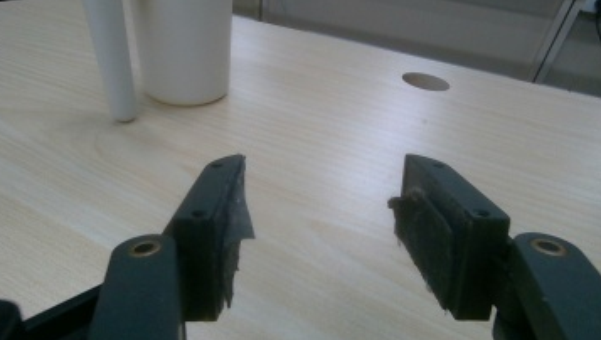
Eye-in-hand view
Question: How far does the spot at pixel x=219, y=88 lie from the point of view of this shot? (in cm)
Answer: 28.7

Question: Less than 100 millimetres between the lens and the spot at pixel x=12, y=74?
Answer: No.

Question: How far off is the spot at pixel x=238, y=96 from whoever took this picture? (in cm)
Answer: 30.6

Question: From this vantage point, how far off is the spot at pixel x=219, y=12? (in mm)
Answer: 251

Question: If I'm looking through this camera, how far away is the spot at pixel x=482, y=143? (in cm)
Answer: 28.7

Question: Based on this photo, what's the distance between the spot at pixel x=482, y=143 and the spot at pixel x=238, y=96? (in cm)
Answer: 19.9

